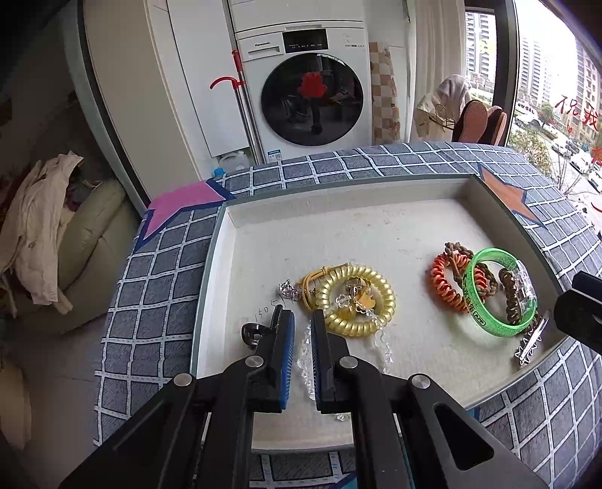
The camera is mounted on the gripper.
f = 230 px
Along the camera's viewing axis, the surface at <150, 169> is 28.7 inches out.
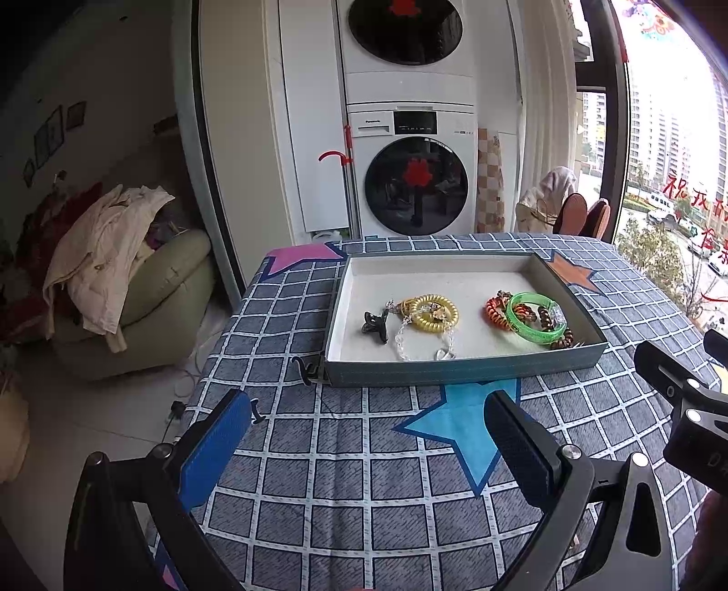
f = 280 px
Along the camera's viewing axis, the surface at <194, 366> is 40.3 inches out.
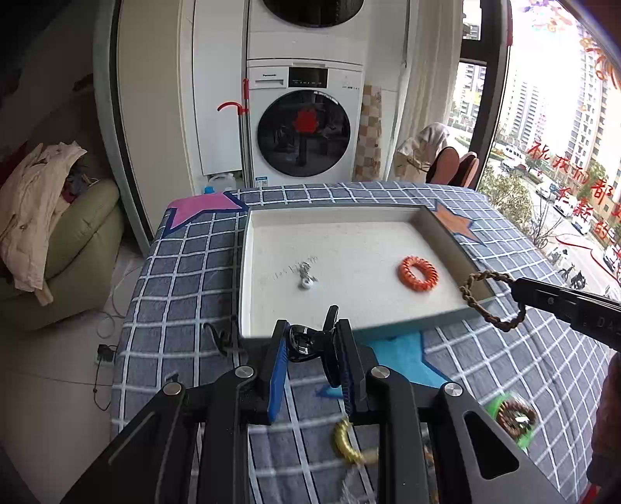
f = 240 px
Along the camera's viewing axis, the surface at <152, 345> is 8.1 inches out.
